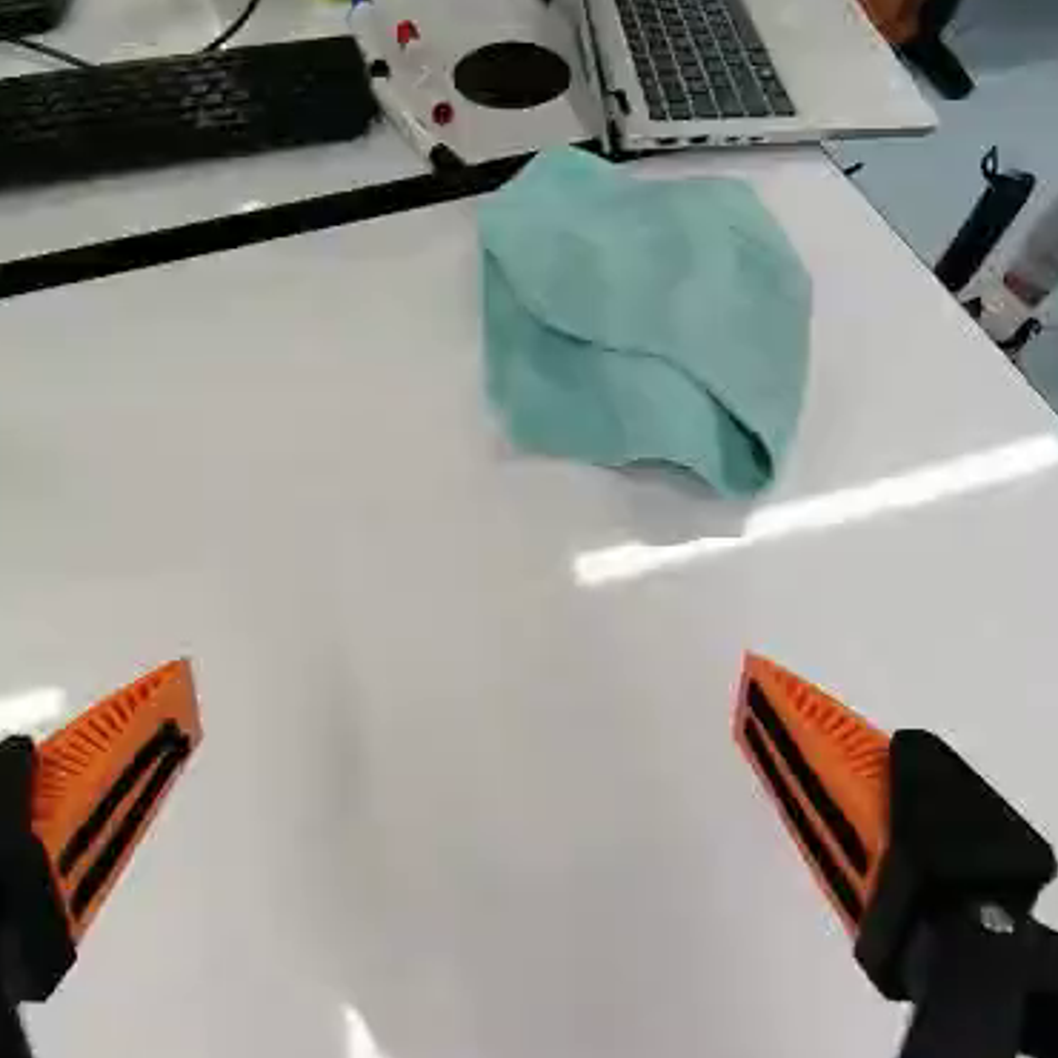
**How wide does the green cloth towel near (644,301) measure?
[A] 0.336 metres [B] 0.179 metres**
B

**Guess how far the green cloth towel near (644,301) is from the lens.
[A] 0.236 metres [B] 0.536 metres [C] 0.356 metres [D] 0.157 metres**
C

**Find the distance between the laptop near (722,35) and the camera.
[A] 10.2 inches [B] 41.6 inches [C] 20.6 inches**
C

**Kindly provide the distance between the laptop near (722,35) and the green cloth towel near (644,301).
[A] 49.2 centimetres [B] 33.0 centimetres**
B

